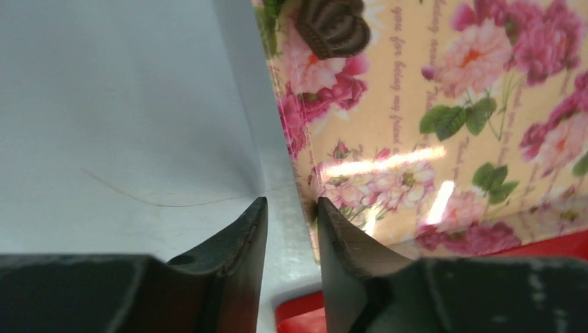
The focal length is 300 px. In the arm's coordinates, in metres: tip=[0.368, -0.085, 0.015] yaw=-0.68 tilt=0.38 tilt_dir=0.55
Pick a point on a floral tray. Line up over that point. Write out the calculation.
Floral tray: at (435, 123)
Where the gripper would land: (289, 193)
Offset right in the image ≈ 0.071 m
Offset up in the image ≈ 0.037 m
Image right, in the arm's axes = (cos(yaw), sin(yaw)) = (cos(-0.68), sin(-0.68)) = (0.778, -0.629)
Image up, in the arm's axes = (-sin(yaw), cos(yaw)) = (0.629, 0.778)
Move = offset right · image right + offset up · image up = 0.071 · (0.778, -0.629) + 0.037 · (0.629, 0.778) = (0.079, -0.016) m
New position = tip + move = (0.368, -0.085) + (0.079, -0.016) = (0.447, -0.101) m
Length of the move = √(0.079² + (-0.016)²) = 0.081 m
Lined up already (within 0.02 m)? 0.081 ≥ 0.02, so no
